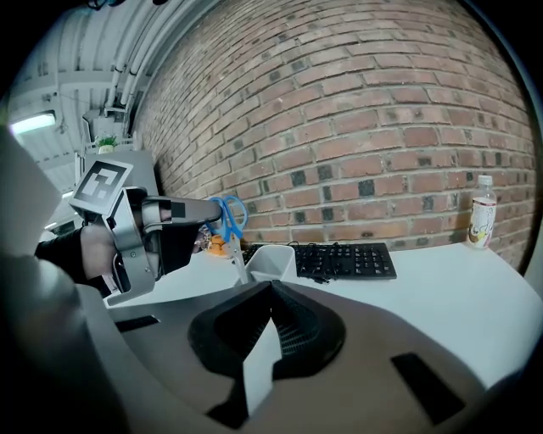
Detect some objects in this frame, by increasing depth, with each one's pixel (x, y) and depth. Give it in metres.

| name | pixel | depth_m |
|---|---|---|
| black keyboard | [366, 260] | 0.231 |
| orange toy | [216, 243] | 0.474 |

